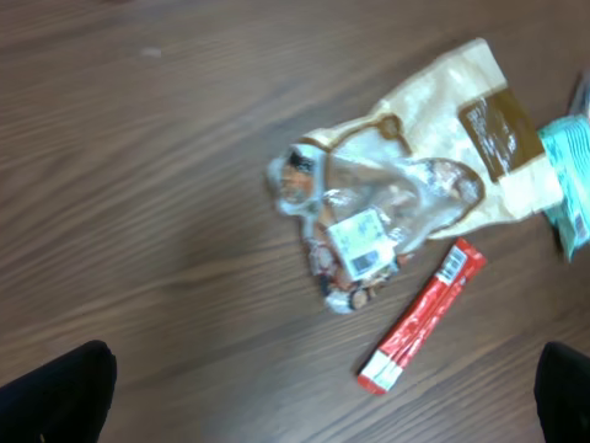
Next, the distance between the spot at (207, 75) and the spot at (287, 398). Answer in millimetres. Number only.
284
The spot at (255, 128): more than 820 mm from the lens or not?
no
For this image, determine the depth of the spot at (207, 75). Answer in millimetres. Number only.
335
